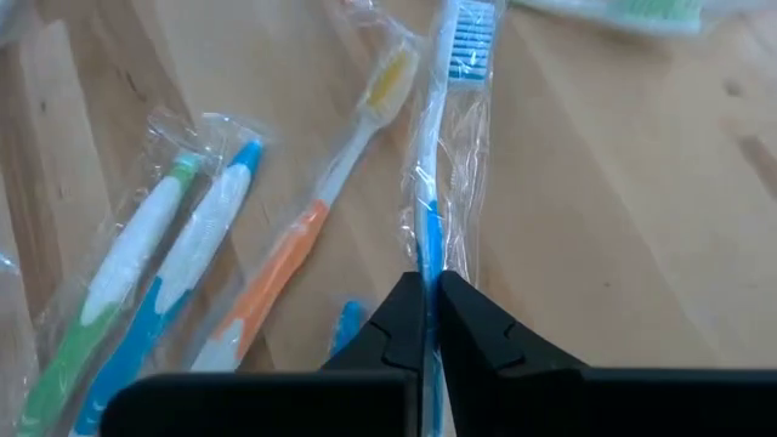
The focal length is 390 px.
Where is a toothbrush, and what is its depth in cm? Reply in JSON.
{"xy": [196, 247], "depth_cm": 14.4}
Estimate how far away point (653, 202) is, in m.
0.129
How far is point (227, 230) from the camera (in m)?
0.146
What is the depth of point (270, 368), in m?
0.133
